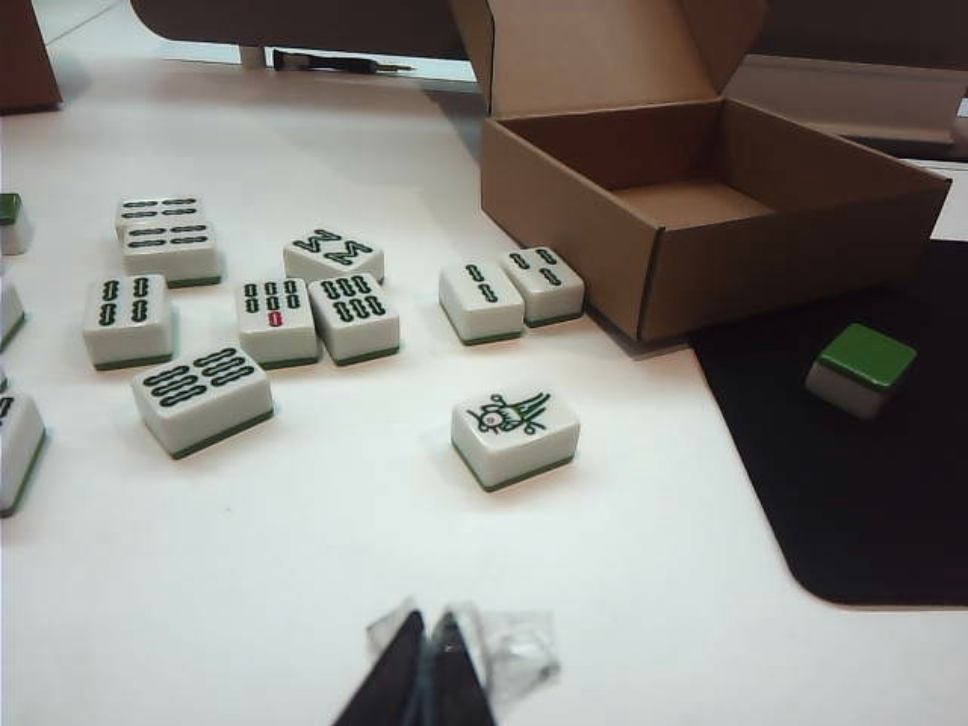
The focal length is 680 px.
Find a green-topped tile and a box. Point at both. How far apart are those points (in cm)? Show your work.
Green-topped tile: at (862, 354), depth ≈ 31.7 cm
Box: at (788, 226), depth ≈ 33.1 cm
Difference across the image ≈ 6.8 cm
Depth difference = 33.1 - 31.7 = 1.4 cm
Distance = √(difference across the image² + depth difference²) = √(6.8² + 1.4²) = 6.9 cm
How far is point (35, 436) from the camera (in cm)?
25.9
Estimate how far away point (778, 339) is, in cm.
36.2
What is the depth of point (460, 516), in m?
0.26
